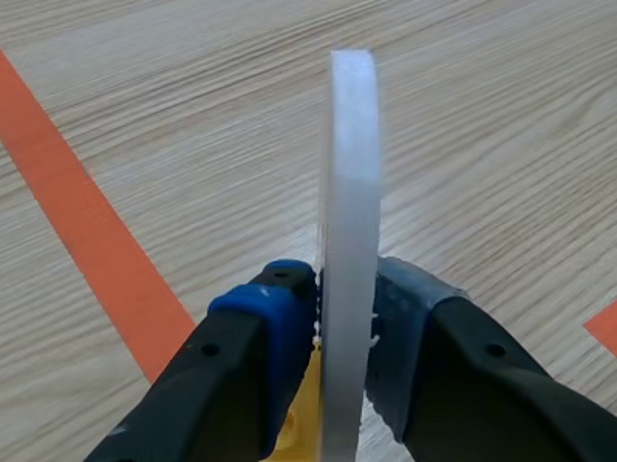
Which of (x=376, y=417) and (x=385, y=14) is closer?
(x=376, y=417)

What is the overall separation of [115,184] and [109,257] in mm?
33

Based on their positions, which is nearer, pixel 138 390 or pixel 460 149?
pixel 138 390

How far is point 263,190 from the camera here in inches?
8.43

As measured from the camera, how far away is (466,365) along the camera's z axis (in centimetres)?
10.1

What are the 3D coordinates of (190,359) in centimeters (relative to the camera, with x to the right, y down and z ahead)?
(-2.0, 2.2, 10.3)

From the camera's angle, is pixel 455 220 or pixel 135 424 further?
pixel 455 220

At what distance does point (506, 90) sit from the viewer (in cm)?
26.6

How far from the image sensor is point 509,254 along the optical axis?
0.666 ft

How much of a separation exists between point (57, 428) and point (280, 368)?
0.223ft

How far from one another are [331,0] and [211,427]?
0.852 feet

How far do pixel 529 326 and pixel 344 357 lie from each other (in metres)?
0.100

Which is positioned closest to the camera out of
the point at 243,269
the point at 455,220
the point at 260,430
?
the point at 260,430

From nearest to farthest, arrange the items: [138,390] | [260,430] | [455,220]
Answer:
[260,430], [138,390], [455,220]

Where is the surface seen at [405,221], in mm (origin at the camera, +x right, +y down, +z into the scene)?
(33, -3, 209)

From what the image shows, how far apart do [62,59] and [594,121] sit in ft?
0.735

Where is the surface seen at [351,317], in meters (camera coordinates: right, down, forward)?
(0.007, 0.014, 0.101)

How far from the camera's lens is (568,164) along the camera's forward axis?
236mm

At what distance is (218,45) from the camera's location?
272 millimetres

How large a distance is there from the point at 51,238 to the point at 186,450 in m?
0.133

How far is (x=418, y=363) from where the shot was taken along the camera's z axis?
11.7 cm

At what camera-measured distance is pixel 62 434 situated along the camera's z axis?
0.494 ft

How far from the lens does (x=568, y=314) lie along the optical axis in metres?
0.189
